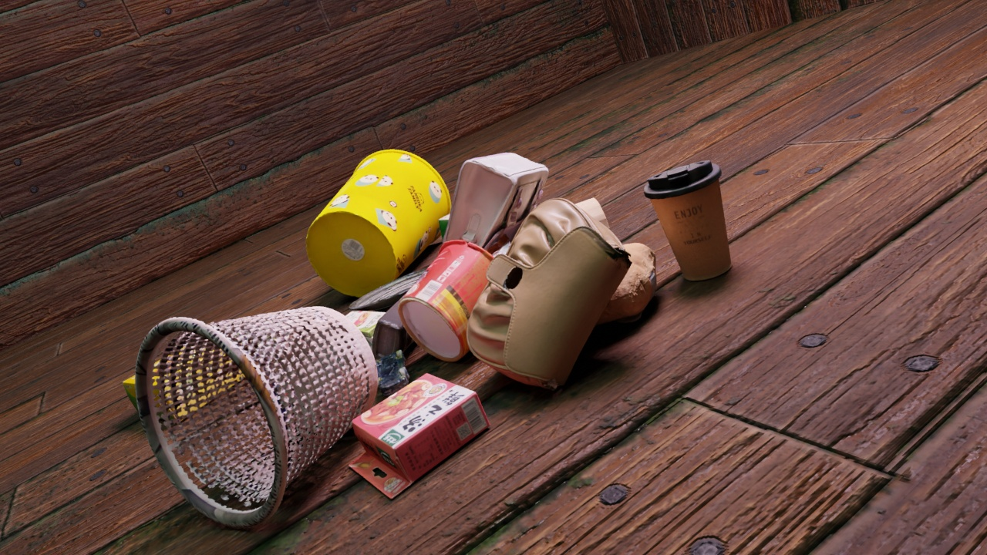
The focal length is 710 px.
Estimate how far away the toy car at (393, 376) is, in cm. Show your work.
Edges: (393, 352), (393, 393)
True size across the line of sight ~ 5.3 cm
Size in pixels = 393 - 352 = 41 px
Depth = focal length * true size / size in pixels = 710 * 5.3 / 41 = 91.8 cm
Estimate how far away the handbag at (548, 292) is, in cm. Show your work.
Edges: (589, 212), (499, 372)
True size across the line of sight ~ 20.1 cm
Size in pixels = sqrt((589 - 499)**2 + (372 - 212)**2) = 184 px
Depth = focal length * true size / size in pixels = 710 * 20.1 / 184 = 77.6 cm
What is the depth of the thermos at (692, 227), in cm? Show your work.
Edges: (678, 166), (709, 278)
True size across the line of sight ~ 14.2 cm
Size in pixels = sqrt((709 - 678)**2 + (278 - 166)**2) = 116 px
Depth = focal length * true size / size in pixels = 710 * 14.2 / 116 = 86.9 cm
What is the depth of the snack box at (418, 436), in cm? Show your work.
Edges: (355, 471), (468, 389)
True size across the line of sight ~ 14.6 cm
Size in pixels = sqrt((468 - 355)**2 + (471 - 389)**2) = 140 px
Depth = focal length * true size / size in pixels = 710 * 14.6 / 140 = 74.0 cm
